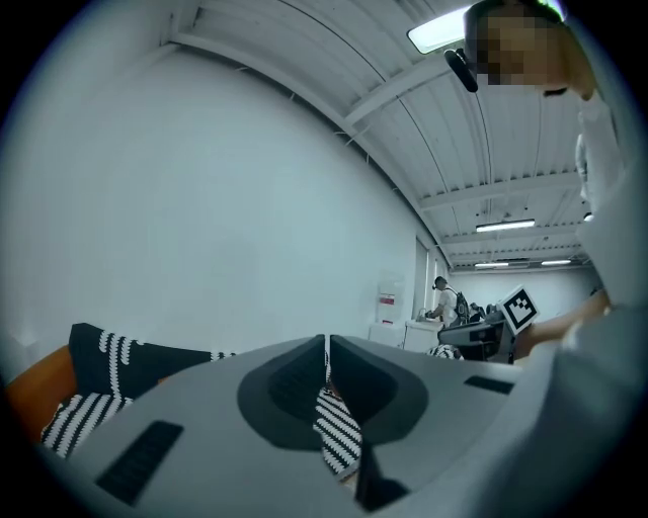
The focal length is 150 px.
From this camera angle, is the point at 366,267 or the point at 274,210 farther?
the point at 366,267

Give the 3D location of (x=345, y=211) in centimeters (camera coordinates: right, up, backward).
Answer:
(19.6, 45.7, -139.3)

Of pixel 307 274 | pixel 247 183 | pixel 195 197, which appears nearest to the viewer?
pixel 195 197

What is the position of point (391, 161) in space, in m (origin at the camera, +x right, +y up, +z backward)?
(0.894, 1.339, -1.756)

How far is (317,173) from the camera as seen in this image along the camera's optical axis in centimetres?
120.7

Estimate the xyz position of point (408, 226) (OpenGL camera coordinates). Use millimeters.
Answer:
(1432, 588, -2397)

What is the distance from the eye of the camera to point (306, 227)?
3.618ft

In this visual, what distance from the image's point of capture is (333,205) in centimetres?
129.5

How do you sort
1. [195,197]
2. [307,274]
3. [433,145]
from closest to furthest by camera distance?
[195,197] → [307,274] → [433,145]

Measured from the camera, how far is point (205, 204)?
686 millimetres

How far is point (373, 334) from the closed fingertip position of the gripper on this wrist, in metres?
1.600

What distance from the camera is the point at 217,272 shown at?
2.357 feet

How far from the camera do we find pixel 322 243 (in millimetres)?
1190

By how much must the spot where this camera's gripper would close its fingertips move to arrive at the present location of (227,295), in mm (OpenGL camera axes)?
(-542, -142, -632)

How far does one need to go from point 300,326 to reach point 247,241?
661mm

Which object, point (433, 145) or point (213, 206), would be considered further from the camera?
point (433, 145)

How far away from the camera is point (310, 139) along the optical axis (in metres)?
1.182

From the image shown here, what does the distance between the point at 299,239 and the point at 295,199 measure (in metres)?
0.295

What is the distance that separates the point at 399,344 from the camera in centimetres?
133.3

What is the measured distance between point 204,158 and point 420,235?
361.6 centimetres

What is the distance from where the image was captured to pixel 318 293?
3.701ft

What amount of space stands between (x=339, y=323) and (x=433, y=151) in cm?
229.7

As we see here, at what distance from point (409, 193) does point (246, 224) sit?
235.5 centimetres

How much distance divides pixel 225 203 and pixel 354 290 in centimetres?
122.6

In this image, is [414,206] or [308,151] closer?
[308,151]

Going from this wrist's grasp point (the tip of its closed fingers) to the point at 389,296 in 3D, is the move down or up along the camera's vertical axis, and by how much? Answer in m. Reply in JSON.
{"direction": "down", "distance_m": 0.323}

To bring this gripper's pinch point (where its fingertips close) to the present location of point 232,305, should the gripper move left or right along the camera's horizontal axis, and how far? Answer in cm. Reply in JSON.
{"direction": "left", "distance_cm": 52.0}
